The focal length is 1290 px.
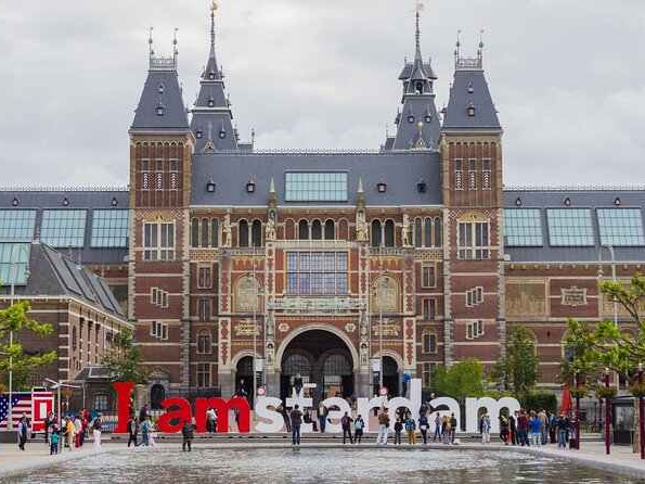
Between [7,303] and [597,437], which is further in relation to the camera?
[7,303]

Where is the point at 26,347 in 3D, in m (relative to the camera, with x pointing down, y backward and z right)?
(6.25, -76.23, -17.49)

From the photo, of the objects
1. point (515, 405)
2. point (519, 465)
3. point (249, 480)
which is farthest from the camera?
point (515, 405)

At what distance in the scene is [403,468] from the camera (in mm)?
39982

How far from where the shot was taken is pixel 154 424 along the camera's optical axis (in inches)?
2604

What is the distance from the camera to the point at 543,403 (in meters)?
74.4

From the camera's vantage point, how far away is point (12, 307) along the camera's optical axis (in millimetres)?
45133

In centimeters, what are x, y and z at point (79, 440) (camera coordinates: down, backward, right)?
(844, -5504, -1036)

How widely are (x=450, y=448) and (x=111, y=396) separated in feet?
104

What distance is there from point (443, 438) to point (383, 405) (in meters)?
5.15

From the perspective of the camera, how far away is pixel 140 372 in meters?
78.5

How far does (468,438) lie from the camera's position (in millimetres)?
61505

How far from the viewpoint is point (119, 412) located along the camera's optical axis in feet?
212

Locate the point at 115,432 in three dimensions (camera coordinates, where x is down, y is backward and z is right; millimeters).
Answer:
(9539, -64699, -10382)

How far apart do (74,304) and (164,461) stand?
1410 inches

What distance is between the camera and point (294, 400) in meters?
64.4

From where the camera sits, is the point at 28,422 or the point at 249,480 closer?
the point at 249,480

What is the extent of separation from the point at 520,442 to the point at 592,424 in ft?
69.8

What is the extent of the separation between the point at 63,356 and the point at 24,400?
54.4ft

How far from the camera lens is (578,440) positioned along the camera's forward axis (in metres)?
51.7

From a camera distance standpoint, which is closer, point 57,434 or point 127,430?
point 57,434

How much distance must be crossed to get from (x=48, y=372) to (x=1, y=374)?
1042 centimetres

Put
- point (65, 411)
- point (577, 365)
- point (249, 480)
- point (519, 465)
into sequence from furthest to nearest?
1. point (65, 411)
2. point (577, 365)
3. point (519, 465)
4. point (249, 480)
